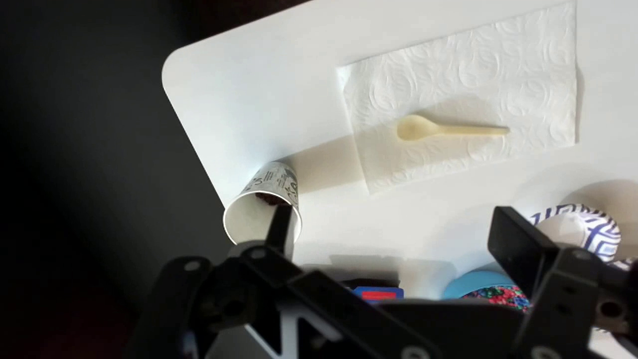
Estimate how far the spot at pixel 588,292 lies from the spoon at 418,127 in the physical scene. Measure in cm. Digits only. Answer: 40.1
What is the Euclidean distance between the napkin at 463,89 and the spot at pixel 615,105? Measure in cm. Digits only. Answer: 19.2
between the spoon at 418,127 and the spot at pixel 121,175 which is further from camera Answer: spot at pixel 121,175
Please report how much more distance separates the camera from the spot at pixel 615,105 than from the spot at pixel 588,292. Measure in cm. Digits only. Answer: 36.8
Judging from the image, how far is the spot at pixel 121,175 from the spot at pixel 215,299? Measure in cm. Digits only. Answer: 85.5
